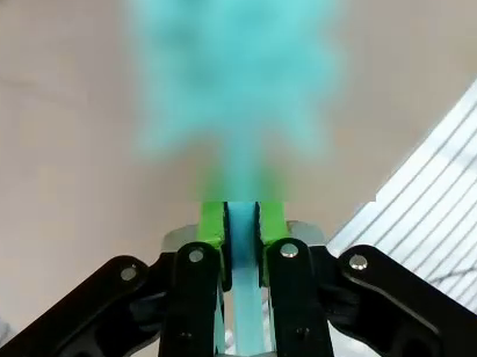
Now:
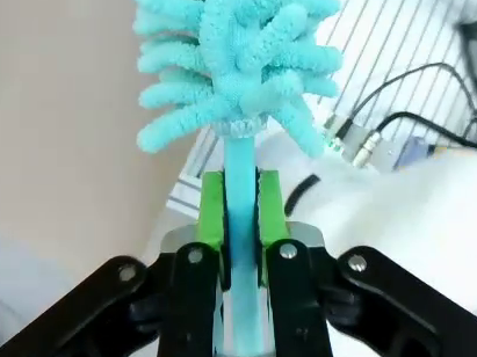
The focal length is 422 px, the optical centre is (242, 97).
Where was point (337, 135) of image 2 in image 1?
hidden
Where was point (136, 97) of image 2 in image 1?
hidden
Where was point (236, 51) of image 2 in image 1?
moved
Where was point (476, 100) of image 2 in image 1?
out of view
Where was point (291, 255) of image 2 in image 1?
on the gripper
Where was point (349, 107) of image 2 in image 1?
hidden
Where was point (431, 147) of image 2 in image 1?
hidden
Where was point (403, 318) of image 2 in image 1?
on the gripper
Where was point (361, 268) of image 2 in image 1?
on the gripper
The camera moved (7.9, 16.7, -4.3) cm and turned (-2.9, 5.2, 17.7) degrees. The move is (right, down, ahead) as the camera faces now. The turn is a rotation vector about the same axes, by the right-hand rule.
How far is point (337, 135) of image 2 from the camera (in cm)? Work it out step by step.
In image 1: hidden, so can't triangulate
Depth ≈ 61.0 cm
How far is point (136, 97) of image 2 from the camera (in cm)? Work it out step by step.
In image 1: hidden, so can't triangulate
Depth ≈ 45.1 cm
